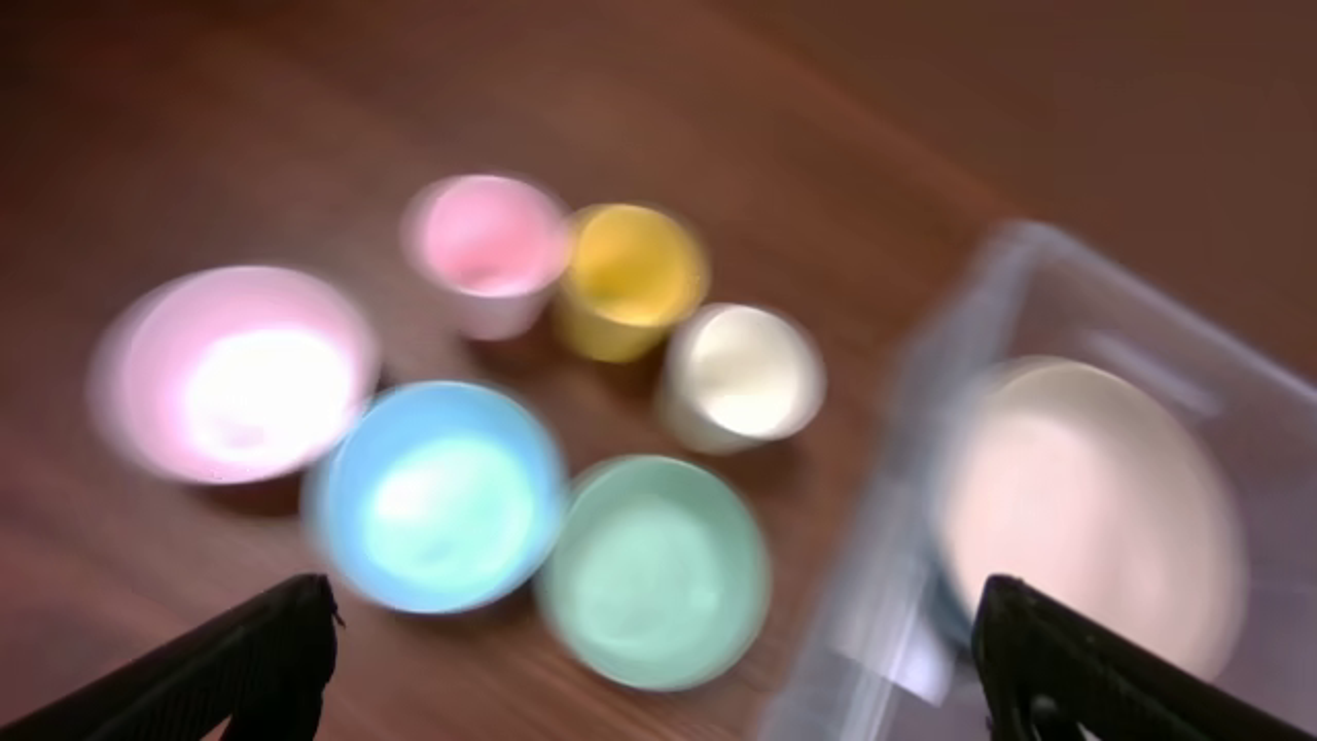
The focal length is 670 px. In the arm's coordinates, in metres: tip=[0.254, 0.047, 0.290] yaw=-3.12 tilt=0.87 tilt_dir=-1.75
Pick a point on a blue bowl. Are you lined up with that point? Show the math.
Blue bowl: at (437, 492)
Where the gripper would land if it went straight down: (528, 637)
Gap right in the picture ≈ -0.058 m
Gap up in the picture ≈ 0.077 m
Picture right, in the arm's axes = (cos(yaw), sin(yaw)) = (cos(-3.12), sin(-3.12)) = (-1.000, -0.022)
Picture up, in the arm's axes = (-sin(yaw), cos(yaw)) = (0.022, -1.000)
Move = gap right * picture right + gap up * picture up = -0.058 * (-1.000, -0.022) + 0.077 * (0.022, -1.000) = (0.060, -0.076) m
New position = tip + move = (0.254, 0.047) + (0.060, -0.076) = (0.314, -0.029) m
Distance to move = sqrt(0.060^2 + (-0.076)^2) = 0.097 m
Lined up (within 0.02 m)? 0.097 >= 0.02, so no
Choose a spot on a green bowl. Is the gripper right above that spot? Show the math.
Green bowl: at (651, 585)
Where the gripper would land if it went straight down: (528, 637)
Gap right in the picture ≈ 0.069 m
Gap up in the picture ≈ 0.030 m
Picture right, in the arm's axes = (cos(yaw), sin(yaw)) = (cos(-3.12), sin(-3.12)) = (-1.000, -0.022)
Picture up, in the arm's axes = (-sin(yaw), cos(yaw)) = (0.022, -1.000)
Move = gap right * picture right + gap up * picture up = 0.069 * (-1.000, -0.022) + 0.030 * (0.022, -1.000) = (-0.068, -0.032) m
New position = tip + move = (0.254, 0.047) + (-0.068, -0.032) = (0.186, 0.015) m
Distance to move = sqrt((-0.068)^2 + (-0.032)^2) = 0.075 m
Lined up (within 0.02 m)? 0.075 >= 0.02, so no
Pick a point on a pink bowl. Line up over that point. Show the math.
Pink bowl: at (235, 369)
Where the gripper would land if it went straight down: (528, 637)
Gap right in the picture ≈ -0.175 m
Gap up in the picture ≈ 0.137 m
Picture right, in the arm's axes = (cos(yaw), sin(yaw)) = (cos(-3.12), sin(-3.12)) = (-1.000, -0.022)
Picture up, in the arm's axes = (-sin(yaw), cos(yaw)) = (0.022, -1.000)
Move = gap right * picture right + gap up * picture up = -0.175 * (-1.000, -0.022) + 0.137 * (0.022, -1.000) = (0.178, -0.133) m
New position = tip + move = (0.254, 0.047) + (0.178, -0.133) = (0.432, -0.086) m
Distance to move = sqrt(0.178^2 + (-0.133)^2) = 0.222 m
Lined up to begin with (within 0.02 m)? 0.222 >= 0.02, so no
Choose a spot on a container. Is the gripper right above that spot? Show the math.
Container: at (1050, 301)
Where the gripper would land if it went straight down: (528, 637)
Gap right in the picture ≈ 0.318 m
Gap up in the picture ≈ 0.210 m
Picture right, in the arm's axes = (cos(yaw), sin(yaw)) = (cos(-3.12), sin(-3.12)) = (-1.000, -0.022)
Picture up, in the arm's axes = (-sin(yaw), cos(yaw)) = (0.022, -1.000)
Move = gap right * picture right + gap up * picture up = 0.318 * (-1.000, -0.022) + 0.210 * (0.022, -1.000) = (-0.313, -0.217) m
New position = tip + move = (0.254, 0.047) + (-0.313, -0.217) = (-0.059, -0.170) m
Distance to move = sqrt((-0.313)^2 + (-0.217)^2) = 0.381 m
Lined up (within 0.02 m)? 0.381 >= 0.02, so no
